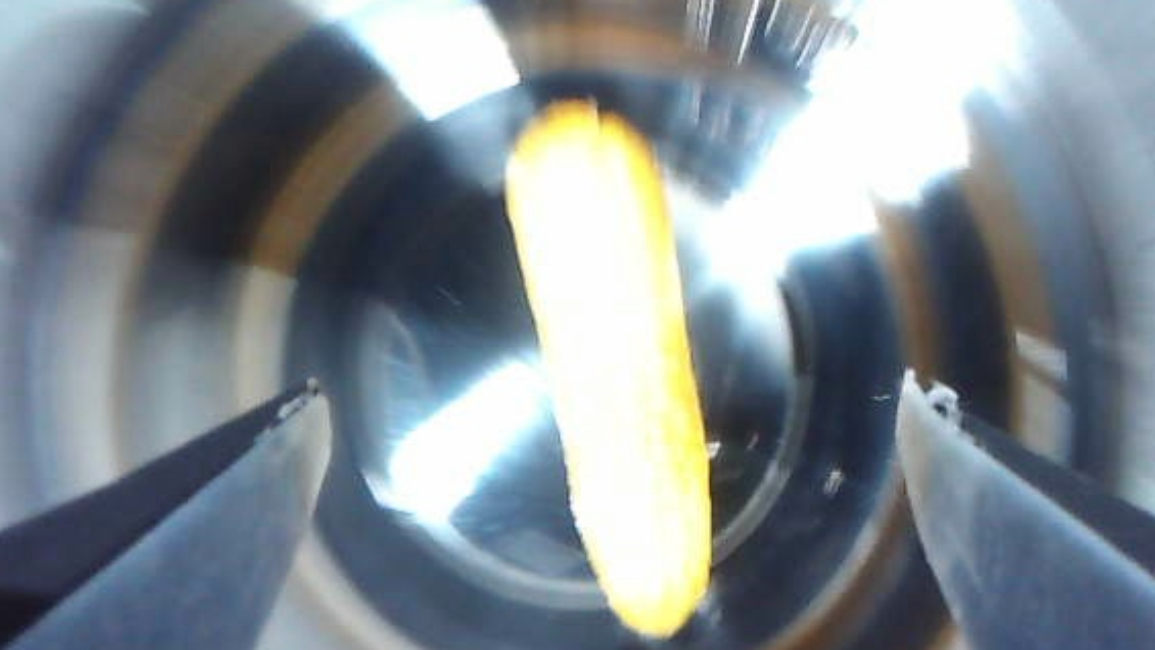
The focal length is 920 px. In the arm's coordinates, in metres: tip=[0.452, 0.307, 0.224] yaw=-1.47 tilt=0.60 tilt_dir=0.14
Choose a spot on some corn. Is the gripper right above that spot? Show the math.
Corn: at (608, 366)
Going straight down, the gripper lands at: (635, 421)
Offset right in the image ≈ -0.008 m
Offset up in the image ≈ 0.014 m
Image right, in the arm's axes = (cos(yaw), sin(yaw)) = (cos(-1.47), sin(-1.47)) = (0.101, -0.995)
Image up, in the arm's axes = (-sin(yaw), cos(yaw)) = (0.995, 0.101)
Move = offset right × image right + offset up × image up = -0.008 × (0.101, -0.995) + 0.014 × (0.995, 0.101) = (0.013, 0.009) m
Goal = tip + move = (0.452, 0.307) + (0.013, 0.009) = (0.465, 0.316) m
Distance to move = √(0.013² + 0.009²) = 0.016 m
Lined up (within 0.02 m)? 0.016 < 0.02, so yes
